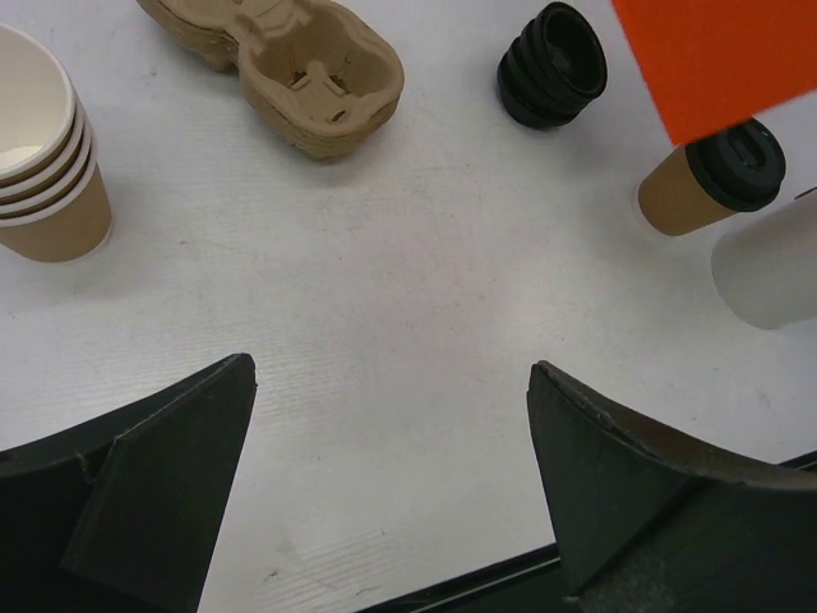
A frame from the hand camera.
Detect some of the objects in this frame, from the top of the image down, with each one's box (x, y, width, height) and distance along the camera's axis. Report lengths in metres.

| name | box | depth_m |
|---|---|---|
| orange flat object | [613, 0, 204, 144] | 0.305 |
| brown cardboard cup carrier | [138, 0, 267, 158] | 0.401 |
| white paper cup | [0, 24, 75, 162] | 0.262 |
| white paper cup | [0, 100, 87, 117] | 0.240 |
| black plastic cup lid | [686, 119, 100, 93] | 0.388 |
| brown coffee cup | [638, 119, 148, 117] | 0.387 |
| white paper cup | [0, 123, 92, 97] | 0.247 |
| white paper cup | [0, 125, 112, 137] | 0.291 |
| white cylindrical container | [712, 192, 105, 137] | 0.440 |

